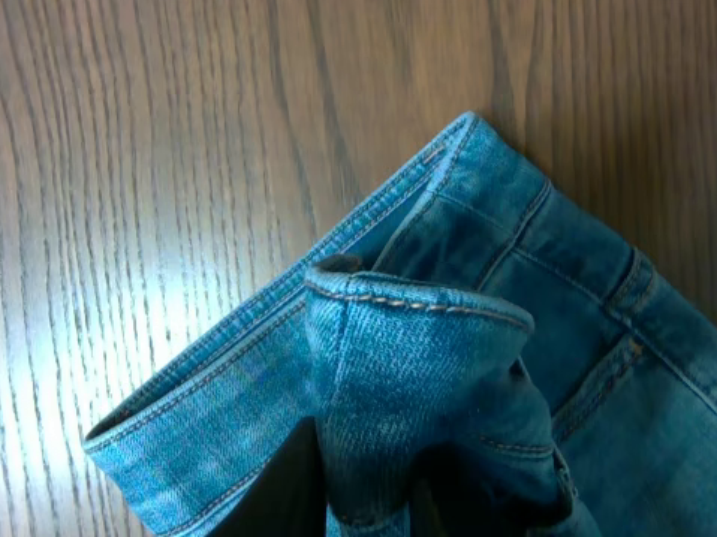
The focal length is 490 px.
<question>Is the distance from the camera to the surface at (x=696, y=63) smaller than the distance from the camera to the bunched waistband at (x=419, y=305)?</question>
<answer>no</answer>
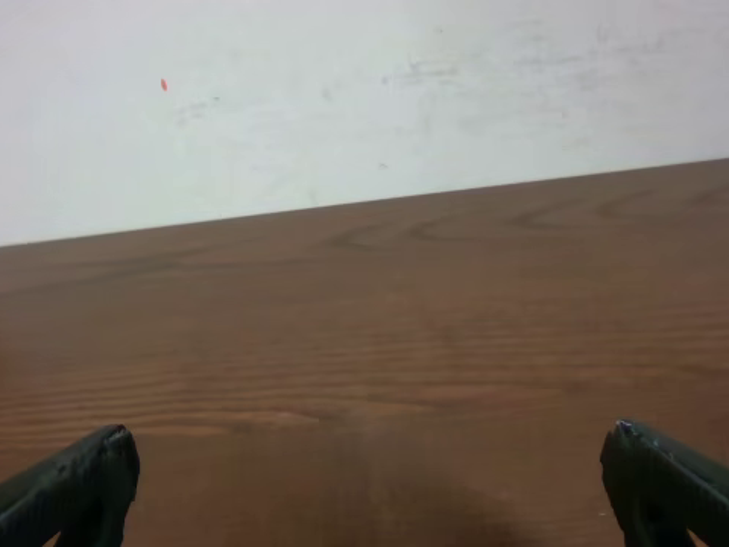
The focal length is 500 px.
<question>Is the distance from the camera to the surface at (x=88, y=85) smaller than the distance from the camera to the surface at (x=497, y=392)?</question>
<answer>no</answer>
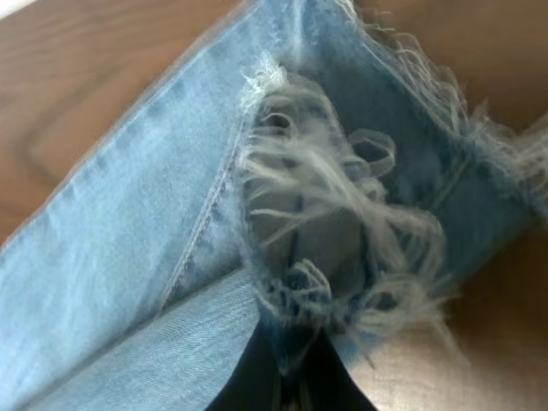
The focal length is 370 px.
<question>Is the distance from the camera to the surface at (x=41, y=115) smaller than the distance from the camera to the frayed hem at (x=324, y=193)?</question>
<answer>no</answer>
